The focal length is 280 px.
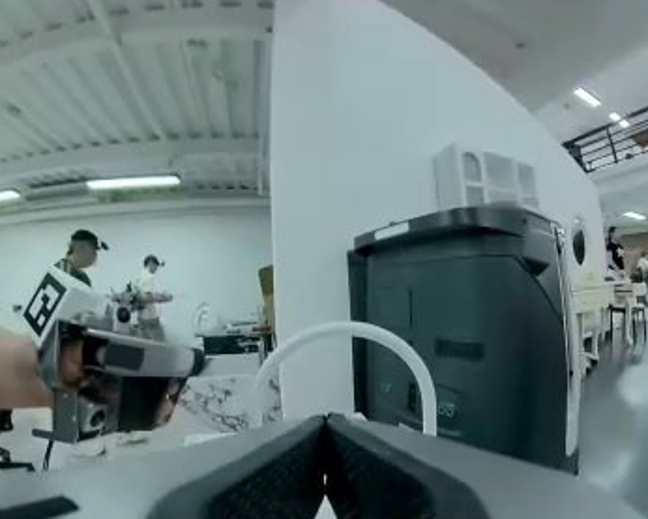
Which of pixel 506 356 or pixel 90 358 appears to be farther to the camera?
pixel 506 356

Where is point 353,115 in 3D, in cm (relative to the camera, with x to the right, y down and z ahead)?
(20.5, -104.4, 192.7)

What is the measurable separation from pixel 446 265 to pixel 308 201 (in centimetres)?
51.8

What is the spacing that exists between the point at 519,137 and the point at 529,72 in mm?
3957

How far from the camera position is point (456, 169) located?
1940 mm

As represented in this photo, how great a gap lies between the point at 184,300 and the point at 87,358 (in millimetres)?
3937

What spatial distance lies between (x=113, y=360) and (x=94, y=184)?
12.765 ft

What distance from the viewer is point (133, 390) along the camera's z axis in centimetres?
21.2

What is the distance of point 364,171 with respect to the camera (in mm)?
1907

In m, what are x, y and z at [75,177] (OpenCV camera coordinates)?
(-3.313, -1.139, 3.040)

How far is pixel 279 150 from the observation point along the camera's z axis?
3.195ft

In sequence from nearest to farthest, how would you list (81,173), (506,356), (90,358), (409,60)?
1. (90,358)
2. (506,356)
3. (409,60)
4. (81,173)

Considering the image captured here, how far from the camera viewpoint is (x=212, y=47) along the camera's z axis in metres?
1.705

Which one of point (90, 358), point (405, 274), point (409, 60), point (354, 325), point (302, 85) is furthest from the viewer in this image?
point (409, 60)

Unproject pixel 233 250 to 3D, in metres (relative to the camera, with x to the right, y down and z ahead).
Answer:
(-1.284, -0.138, 3.908)

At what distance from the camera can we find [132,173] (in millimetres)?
3043

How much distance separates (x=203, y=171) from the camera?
3560 millimetres

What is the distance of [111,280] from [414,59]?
452.2 cm

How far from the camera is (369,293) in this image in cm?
93.3

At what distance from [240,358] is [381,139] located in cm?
174.0

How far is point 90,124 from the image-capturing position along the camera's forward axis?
7.453 ft

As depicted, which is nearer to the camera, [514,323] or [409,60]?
[514,323]

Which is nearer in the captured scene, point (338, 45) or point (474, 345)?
point (474, 345)
